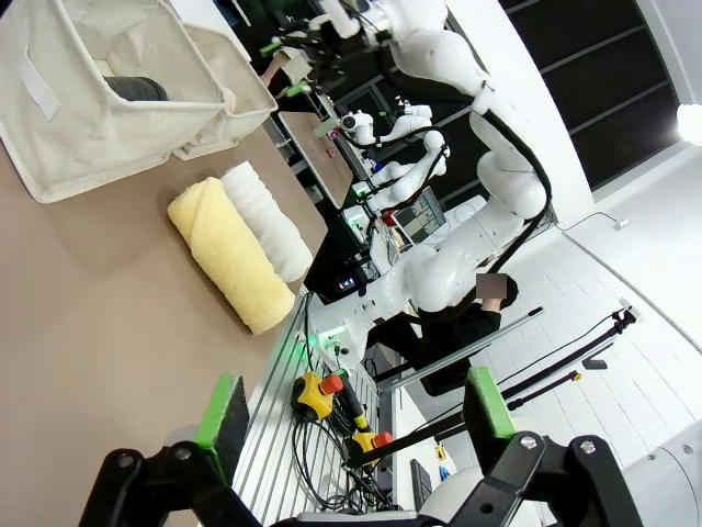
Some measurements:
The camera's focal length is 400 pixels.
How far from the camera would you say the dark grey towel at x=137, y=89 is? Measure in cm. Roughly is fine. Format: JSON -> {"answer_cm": 41}
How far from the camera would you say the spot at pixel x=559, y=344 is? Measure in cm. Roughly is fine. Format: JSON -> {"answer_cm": 300}
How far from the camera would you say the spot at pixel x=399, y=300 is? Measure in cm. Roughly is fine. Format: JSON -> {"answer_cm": 102}
